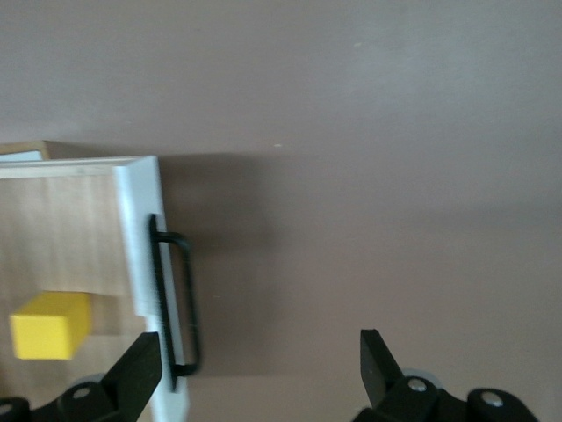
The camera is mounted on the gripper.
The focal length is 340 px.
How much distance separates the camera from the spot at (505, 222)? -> ~0.456 metres.
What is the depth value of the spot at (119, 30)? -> ~0.406 metres.
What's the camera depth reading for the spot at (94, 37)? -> ~0.409 metres.
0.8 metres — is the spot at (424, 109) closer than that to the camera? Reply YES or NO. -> YES.
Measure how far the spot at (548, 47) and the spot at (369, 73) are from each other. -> ~0.210 metres.
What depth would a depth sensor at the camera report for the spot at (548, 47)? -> ~0.398 metres.
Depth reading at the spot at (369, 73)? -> ~0.412 metres.
